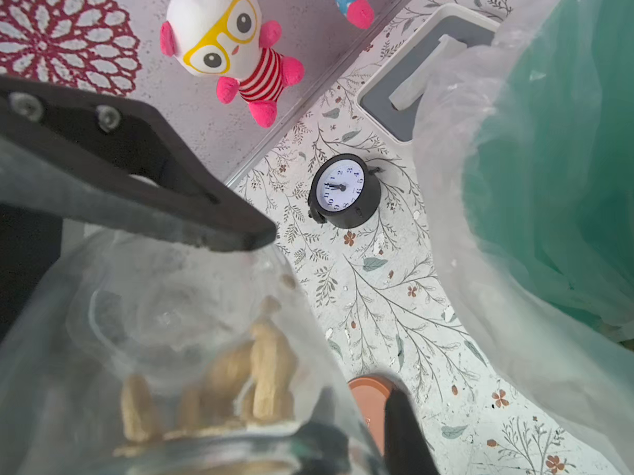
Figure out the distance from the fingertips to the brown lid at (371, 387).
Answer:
29.4 cm
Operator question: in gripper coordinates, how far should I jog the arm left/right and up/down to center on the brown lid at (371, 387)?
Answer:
right: 0.8 cm, down: 22.6 cm
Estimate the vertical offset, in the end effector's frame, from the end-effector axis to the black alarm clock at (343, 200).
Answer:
down: 9.9 cm
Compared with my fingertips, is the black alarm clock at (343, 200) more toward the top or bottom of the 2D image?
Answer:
top
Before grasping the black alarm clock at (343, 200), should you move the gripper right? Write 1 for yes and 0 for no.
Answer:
0
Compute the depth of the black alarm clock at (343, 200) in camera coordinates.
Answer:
44.8 cm
